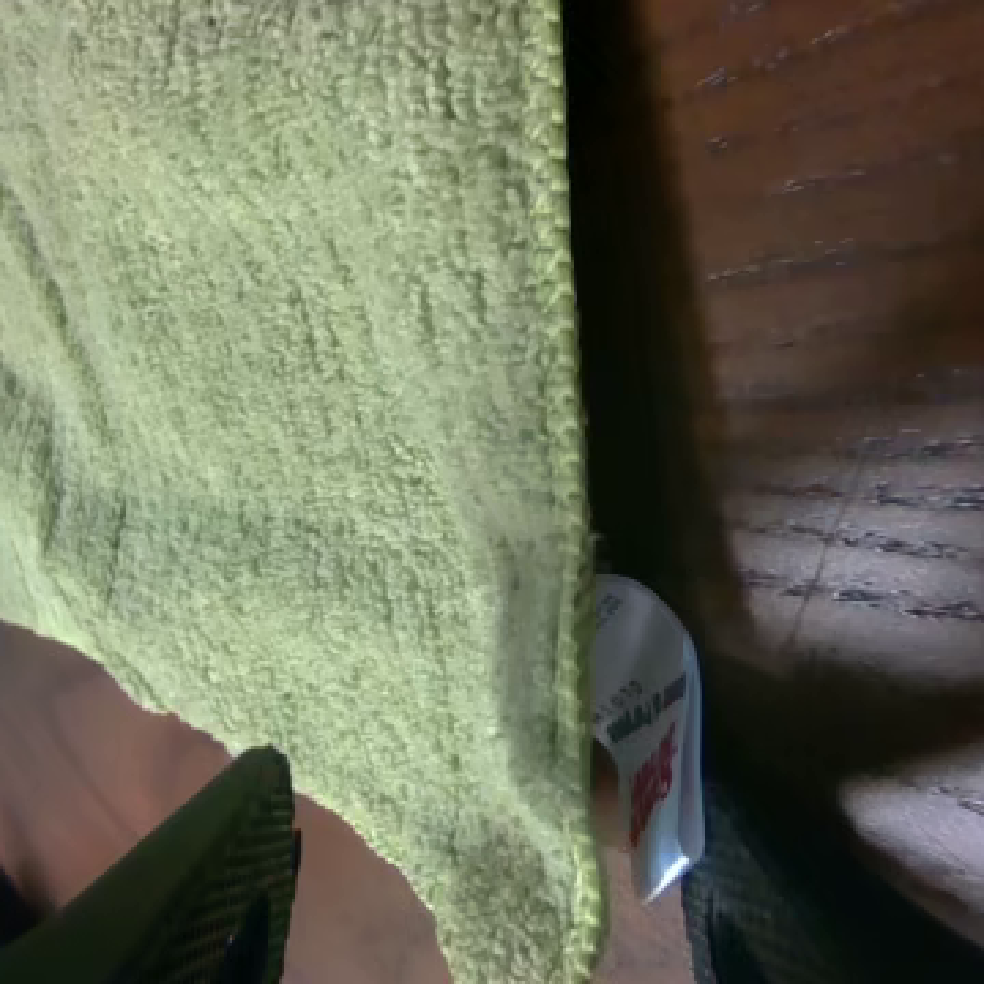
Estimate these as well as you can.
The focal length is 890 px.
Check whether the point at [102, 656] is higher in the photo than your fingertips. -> yes
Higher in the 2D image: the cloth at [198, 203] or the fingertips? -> the cloth at [198, 203]
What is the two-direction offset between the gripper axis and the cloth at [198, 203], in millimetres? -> 39 mm to the left and 56 mm up
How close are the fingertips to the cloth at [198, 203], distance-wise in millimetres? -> 88 mm
